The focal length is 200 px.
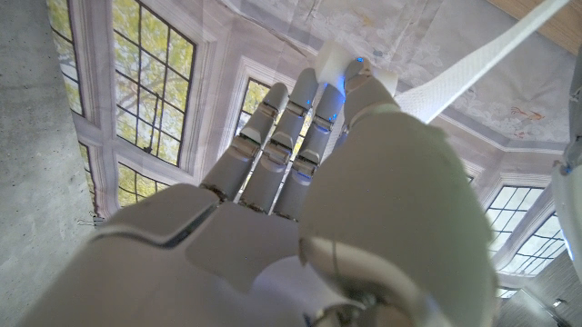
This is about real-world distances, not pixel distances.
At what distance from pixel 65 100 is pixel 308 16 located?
75.8 centimetres

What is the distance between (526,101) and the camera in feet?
1.631

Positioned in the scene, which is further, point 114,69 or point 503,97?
point 503,97

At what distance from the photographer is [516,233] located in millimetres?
649

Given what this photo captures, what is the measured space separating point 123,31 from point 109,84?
11.9cm

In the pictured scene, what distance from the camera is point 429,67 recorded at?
0.441 m

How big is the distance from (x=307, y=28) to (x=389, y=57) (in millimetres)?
182

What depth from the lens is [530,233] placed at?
654mm

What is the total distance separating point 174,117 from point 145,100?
6.8 centimetres

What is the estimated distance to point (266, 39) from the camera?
40.6 centimetres

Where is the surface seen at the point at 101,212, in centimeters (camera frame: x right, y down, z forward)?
(-61.4, 12.3, 64.1)

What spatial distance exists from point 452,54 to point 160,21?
0.604 meters

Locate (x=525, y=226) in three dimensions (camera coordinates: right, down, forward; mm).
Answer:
(731, 165, 642)

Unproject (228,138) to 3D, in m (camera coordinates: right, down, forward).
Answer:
(-0.159, -0.071, 0.487)

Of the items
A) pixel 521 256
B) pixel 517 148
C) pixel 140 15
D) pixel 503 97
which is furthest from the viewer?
pixel 521 256

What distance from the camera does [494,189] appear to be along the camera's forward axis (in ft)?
1.893

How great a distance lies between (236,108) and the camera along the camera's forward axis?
458 mm

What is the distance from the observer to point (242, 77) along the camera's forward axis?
43.3 cm

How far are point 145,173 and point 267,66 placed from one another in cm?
42.2

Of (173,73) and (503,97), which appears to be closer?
(173,73)

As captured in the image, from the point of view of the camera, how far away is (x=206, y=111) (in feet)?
1.517

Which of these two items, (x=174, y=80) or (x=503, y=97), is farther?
(x=503, y=97)

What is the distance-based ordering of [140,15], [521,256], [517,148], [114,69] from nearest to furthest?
[140,15] < [114,69] < [517,148] < [521,256]
